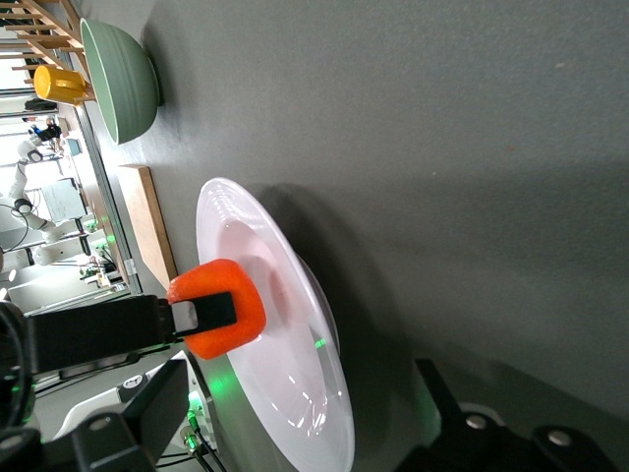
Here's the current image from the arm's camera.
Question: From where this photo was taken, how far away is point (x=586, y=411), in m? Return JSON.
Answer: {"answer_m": 0.122}

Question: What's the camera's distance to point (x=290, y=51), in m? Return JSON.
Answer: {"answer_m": 0.201}

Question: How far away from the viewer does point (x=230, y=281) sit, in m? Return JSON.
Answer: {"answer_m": 0.266}

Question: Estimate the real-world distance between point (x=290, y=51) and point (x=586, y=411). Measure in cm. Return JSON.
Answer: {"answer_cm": 20.1}

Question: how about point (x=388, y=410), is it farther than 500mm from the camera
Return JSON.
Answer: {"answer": false}

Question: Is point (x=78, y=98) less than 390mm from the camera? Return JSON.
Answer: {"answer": false}

